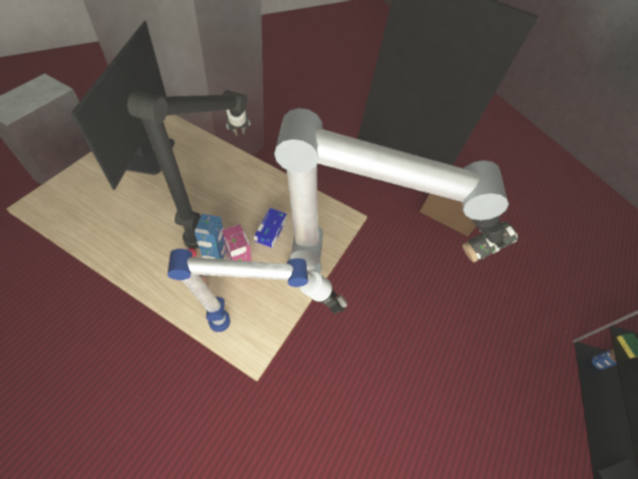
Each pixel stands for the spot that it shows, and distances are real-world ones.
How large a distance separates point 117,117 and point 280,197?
0.65 metres

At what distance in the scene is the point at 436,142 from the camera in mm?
2385

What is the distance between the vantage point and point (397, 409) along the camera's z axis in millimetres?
1763

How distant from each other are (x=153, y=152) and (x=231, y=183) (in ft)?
1.23

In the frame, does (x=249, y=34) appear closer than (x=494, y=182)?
No

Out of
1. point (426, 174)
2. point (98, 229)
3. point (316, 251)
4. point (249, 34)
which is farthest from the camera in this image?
point (249, 34)

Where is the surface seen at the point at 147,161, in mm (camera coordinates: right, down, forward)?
(-722, -329, 1532)

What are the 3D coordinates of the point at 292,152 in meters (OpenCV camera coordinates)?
(-0.057, -0.190, 0.794)

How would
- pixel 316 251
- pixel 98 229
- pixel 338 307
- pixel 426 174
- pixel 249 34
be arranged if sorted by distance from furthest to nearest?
pixel 249 34 → pixel 98 229 → pixel 316 251 → pixel 338 307 → pixel 426 174

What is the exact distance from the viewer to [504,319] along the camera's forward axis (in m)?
2.09

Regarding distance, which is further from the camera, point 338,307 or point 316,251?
point 316,251

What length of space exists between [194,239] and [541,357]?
6.248 feet

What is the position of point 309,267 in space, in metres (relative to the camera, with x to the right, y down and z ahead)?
(-0.032, 0.097, 1.251)

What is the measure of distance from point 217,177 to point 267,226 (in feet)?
1.16

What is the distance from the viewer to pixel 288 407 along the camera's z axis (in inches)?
67.54

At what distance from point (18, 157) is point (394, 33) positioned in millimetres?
2244

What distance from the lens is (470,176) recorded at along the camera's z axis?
849mm

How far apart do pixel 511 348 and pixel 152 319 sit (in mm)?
1927

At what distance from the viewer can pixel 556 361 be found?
1.99 m

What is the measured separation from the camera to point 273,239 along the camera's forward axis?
134.8 cm

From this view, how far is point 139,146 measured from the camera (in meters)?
1.47

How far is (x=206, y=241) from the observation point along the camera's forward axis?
1189mm

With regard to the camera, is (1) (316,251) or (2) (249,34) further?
(2) (249,34)
